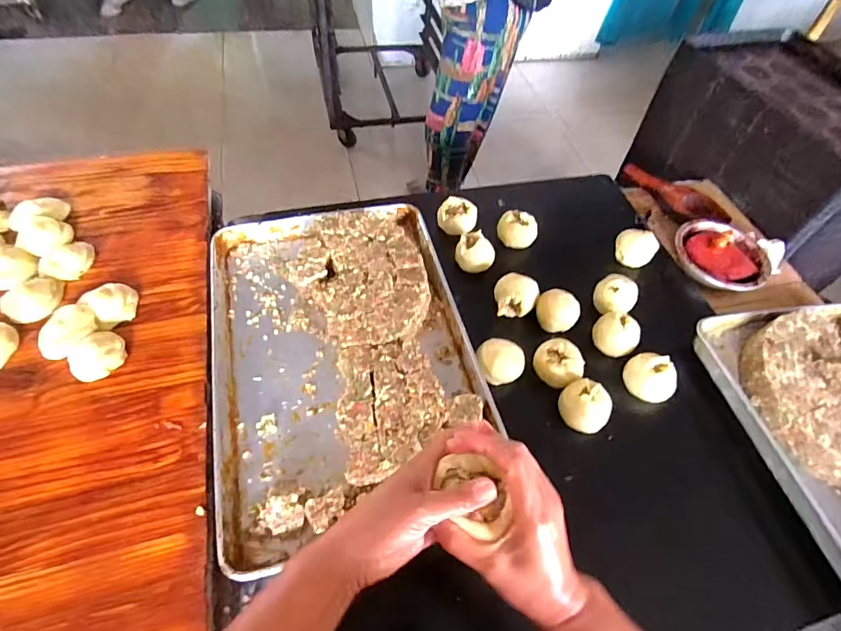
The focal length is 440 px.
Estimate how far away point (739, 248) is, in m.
0.906
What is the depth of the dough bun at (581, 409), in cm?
70.0
